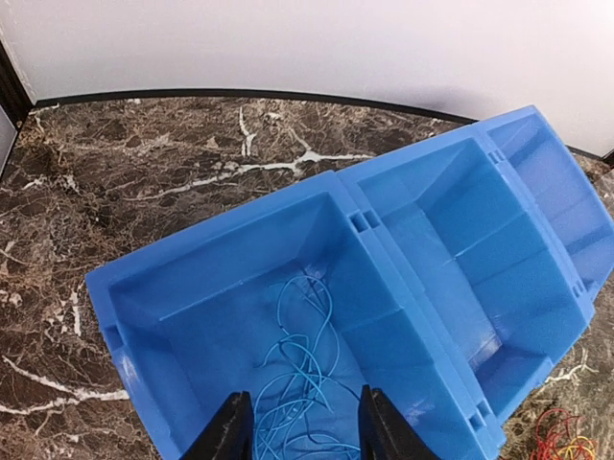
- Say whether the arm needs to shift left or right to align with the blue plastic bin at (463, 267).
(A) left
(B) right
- (B) right
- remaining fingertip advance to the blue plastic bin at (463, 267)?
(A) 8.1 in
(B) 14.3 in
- (A) 8.1 in
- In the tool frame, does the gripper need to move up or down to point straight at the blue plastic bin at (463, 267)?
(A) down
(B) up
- (A) down
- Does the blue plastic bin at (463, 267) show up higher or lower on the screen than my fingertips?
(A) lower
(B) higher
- (B) higher
